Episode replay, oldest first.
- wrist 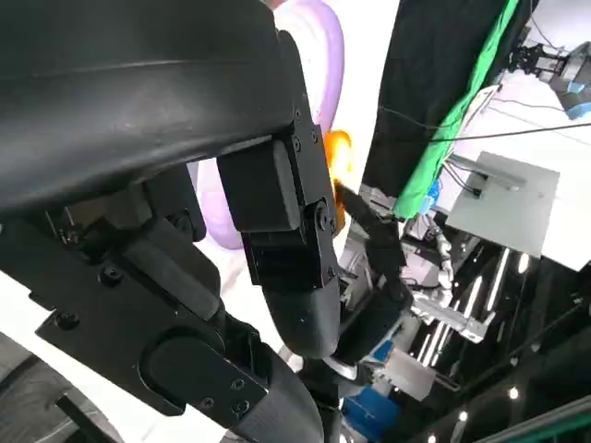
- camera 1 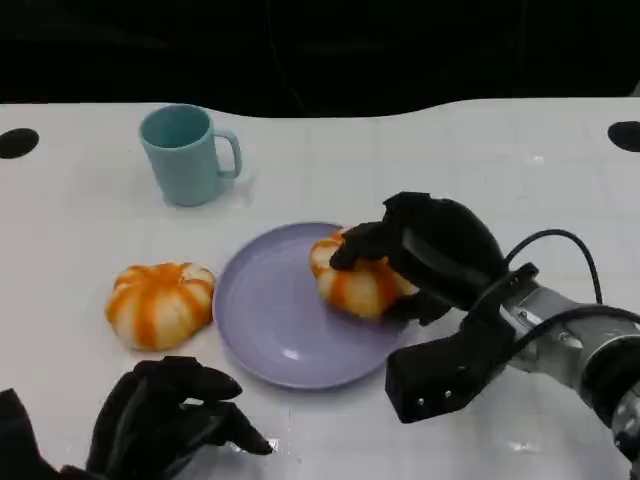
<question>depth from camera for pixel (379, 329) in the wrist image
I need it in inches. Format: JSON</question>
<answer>{"estimate_in": 10.1}</answer>
